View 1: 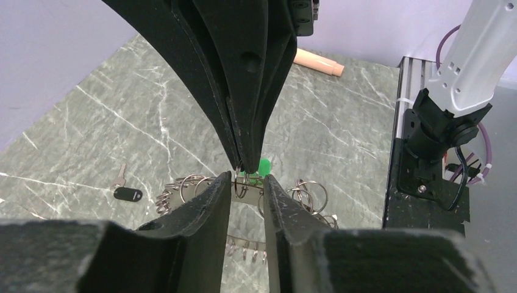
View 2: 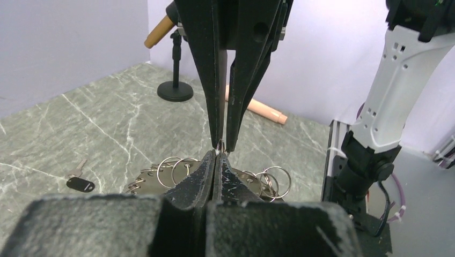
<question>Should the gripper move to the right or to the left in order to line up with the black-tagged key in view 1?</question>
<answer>left</answer>
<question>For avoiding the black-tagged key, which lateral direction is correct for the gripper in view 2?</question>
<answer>right</answer>
